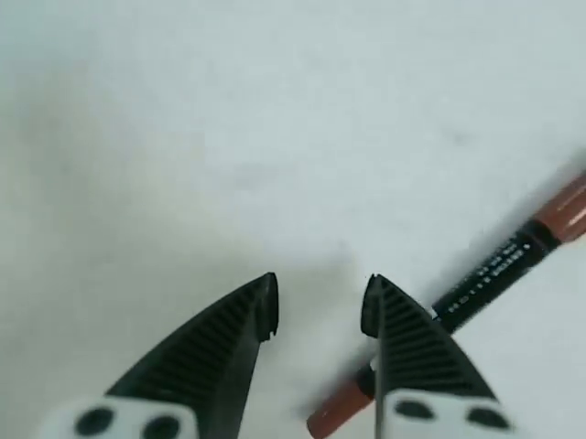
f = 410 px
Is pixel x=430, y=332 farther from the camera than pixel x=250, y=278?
no
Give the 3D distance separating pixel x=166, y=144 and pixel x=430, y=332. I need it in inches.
4
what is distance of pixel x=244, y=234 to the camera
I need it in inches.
6
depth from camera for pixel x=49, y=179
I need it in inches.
6
